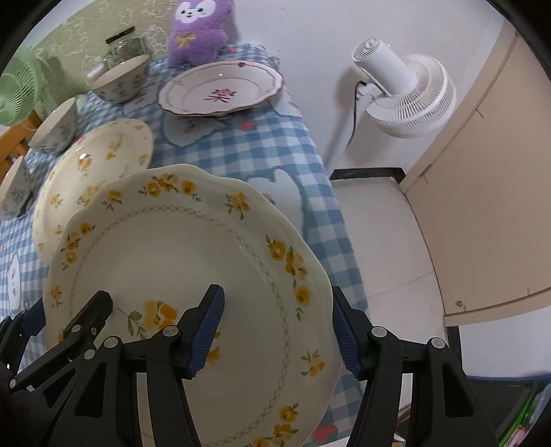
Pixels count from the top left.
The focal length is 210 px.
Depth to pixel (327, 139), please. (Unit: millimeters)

782 mm.

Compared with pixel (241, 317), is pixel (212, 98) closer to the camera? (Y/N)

N.

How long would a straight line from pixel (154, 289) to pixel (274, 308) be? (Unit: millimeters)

80 mm.

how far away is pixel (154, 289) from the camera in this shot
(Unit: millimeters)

122 mm.

